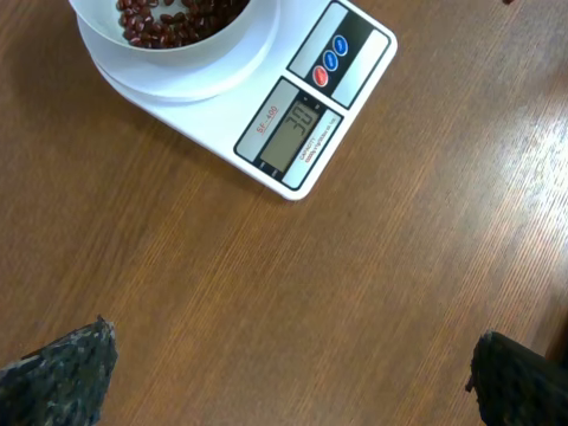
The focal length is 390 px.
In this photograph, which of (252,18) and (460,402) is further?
(460,402)

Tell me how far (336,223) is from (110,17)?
210 millimetres

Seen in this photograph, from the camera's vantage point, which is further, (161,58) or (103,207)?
(103,207)

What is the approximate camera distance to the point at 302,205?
0.293 meters

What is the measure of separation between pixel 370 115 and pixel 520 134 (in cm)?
12.0

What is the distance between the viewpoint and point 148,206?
0.967ft

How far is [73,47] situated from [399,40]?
26.1 centimetres

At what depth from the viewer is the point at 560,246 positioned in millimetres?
286

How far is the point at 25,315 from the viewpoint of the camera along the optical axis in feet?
0.941

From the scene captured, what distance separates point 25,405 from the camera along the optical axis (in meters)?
0.068

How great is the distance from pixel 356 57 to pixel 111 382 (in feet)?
0.982

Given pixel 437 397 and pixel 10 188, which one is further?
pixel 10 188

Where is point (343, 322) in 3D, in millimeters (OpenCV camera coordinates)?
(44, 81, 282)

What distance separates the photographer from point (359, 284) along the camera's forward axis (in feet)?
0.936

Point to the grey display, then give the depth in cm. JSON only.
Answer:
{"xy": [290, 130], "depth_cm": 28.1}

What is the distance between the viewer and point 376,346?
0.280 meters

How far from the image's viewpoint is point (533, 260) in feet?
0.935

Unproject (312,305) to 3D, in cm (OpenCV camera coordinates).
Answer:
(2.2, 6.9, 28.4)

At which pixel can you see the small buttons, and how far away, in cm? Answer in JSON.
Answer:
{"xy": [328, 62], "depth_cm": 28.6}
